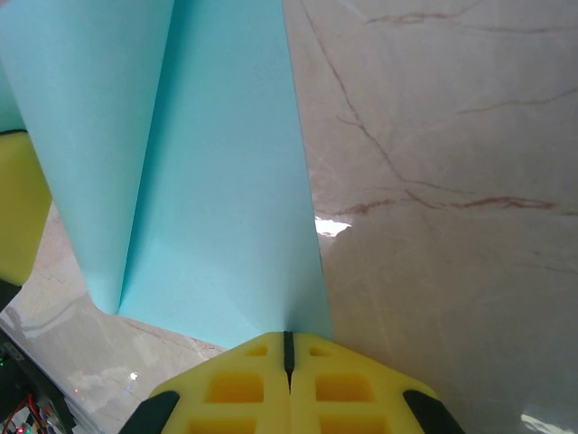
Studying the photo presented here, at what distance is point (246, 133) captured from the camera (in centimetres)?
7.4

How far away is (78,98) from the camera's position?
0.237 ft

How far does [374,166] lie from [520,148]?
0.021m

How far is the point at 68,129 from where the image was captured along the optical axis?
0.078 m

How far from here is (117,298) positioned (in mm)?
132

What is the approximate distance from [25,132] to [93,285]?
53mm

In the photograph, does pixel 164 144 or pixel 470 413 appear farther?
pixel 164 144

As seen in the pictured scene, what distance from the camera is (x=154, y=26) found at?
0.222 feet

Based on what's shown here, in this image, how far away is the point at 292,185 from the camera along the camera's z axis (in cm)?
7.3

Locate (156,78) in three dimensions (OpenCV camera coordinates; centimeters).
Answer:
(-2.8, -3.1, 7.7)

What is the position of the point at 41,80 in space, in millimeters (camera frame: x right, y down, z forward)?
(-49, -28, 71)

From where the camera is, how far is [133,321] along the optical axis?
15.6 centimetres

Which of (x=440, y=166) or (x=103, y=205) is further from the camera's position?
(x=103, y=205)

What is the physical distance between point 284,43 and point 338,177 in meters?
0.025

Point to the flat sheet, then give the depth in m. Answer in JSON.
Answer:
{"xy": [226, 226], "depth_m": 0.090}

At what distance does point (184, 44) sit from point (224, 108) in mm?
15

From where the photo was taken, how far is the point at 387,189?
6.1 cm

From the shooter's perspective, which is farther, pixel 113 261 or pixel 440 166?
pixel 113 261
